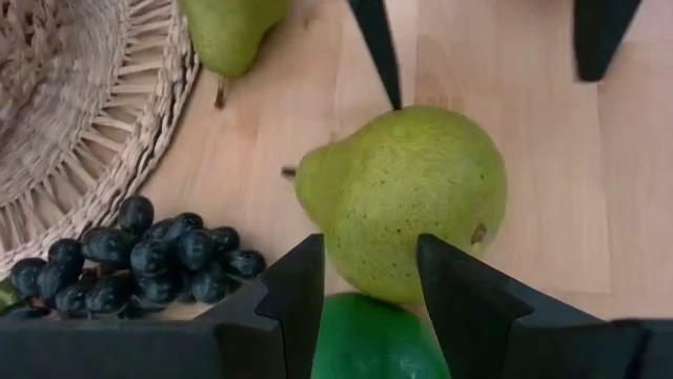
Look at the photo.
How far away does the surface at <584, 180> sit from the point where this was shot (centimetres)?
16.4 centimetres
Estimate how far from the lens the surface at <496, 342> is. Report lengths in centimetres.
6.2 centimetres
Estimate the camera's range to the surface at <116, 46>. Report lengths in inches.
9.7 inches
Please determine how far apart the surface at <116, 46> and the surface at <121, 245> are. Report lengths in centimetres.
17.1 centimetres
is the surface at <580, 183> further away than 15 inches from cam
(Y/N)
N
